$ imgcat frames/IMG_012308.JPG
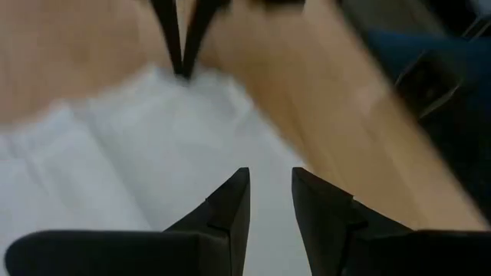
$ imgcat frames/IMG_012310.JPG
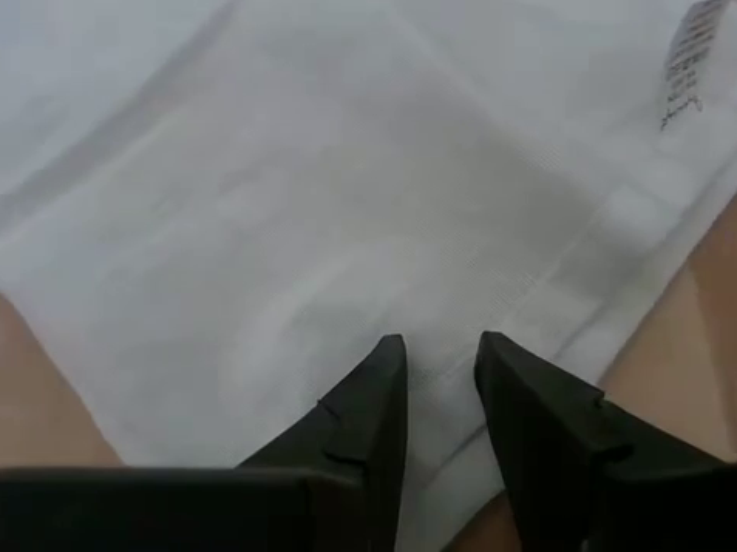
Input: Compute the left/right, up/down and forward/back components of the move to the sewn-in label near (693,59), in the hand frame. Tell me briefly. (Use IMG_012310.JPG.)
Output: The sewn-in label near (693,59) is 6.9cm right, 6.6cm up and 4.8cm forward.
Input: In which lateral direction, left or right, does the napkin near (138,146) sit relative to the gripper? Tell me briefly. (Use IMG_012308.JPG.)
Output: Left, I think.
